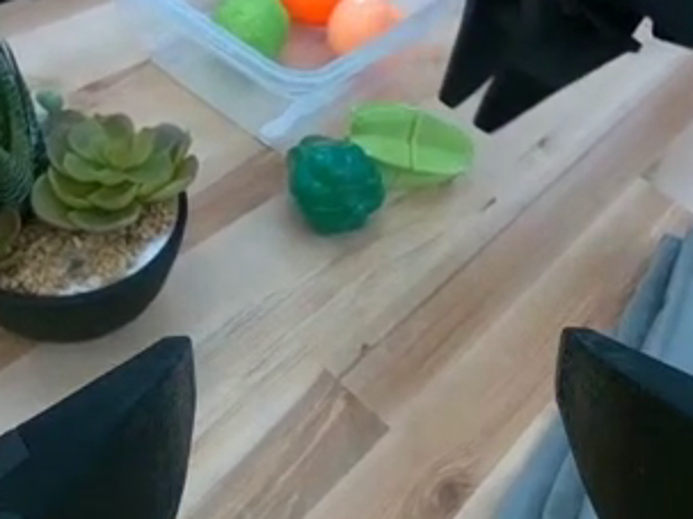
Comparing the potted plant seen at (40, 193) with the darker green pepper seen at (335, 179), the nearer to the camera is the potted plant.
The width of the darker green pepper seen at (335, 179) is 5.2 centimetres.
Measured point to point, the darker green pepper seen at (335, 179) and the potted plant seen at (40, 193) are 14.7 centimetres apart.
